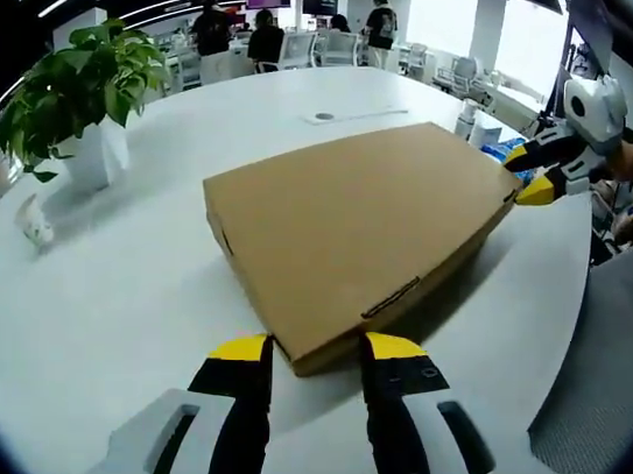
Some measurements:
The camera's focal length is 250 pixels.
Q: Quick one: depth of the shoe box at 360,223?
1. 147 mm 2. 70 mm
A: 1
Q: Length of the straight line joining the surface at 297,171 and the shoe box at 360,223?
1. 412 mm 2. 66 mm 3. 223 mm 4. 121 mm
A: 2
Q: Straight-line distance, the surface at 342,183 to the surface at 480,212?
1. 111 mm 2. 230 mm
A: 1
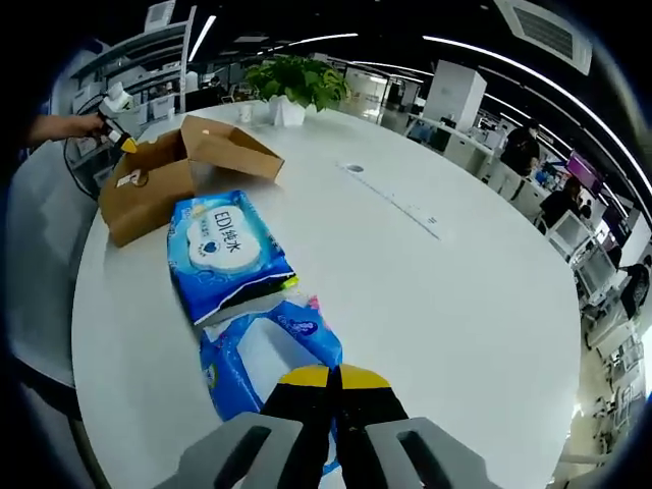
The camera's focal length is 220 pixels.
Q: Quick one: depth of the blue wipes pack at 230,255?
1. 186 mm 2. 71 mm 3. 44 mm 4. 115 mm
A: 1
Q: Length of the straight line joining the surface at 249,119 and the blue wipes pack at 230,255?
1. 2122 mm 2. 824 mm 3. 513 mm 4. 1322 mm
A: 2
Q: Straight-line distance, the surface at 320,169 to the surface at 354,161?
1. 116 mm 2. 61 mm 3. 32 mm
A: 1
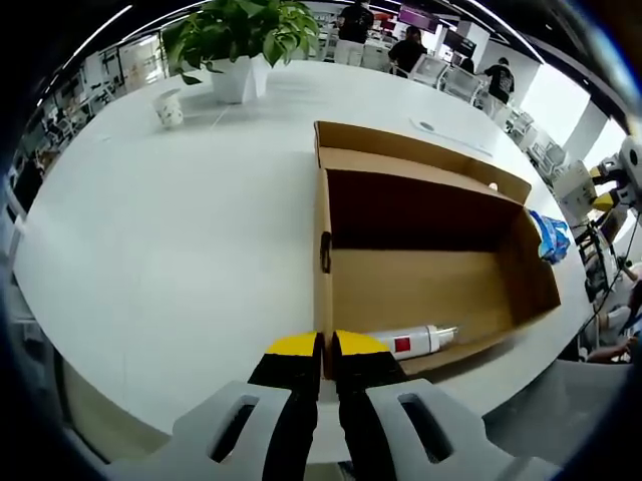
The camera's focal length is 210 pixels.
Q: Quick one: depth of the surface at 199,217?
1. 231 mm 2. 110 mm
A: 1
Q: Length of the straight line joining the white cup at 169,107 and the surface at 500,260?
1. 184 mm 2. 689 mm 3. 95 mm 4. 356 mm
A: 2
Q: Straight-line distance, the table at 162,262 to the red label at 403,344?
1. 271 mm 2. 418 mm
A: 1
